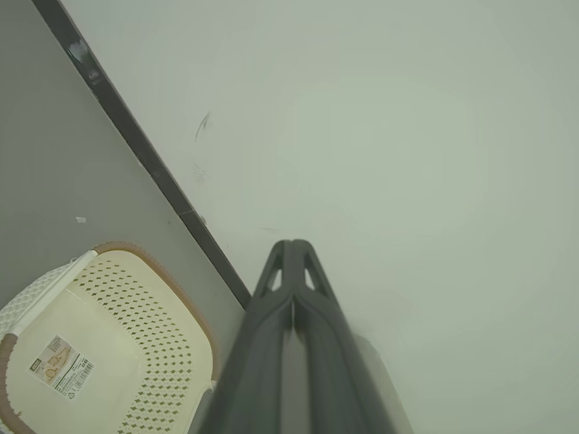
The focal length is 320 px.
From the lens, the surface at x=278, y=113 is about 52.4 centimetres away.
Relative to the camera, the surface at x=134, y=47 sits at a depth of 50.9 centimetres.
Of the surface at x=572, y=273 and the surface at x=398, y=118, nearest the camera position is the surface at x=398, y=118.
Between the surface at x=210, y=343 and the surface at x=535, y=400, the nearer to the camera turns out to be the surface at x=210, y=343.
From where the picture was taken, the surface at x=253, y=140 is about 56.4 centimetres away.
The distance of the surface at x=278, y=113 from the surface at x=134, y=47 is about 26.4 centimetres.
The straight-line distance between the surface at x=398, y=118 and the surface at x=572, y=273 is 46.6 centimetres.
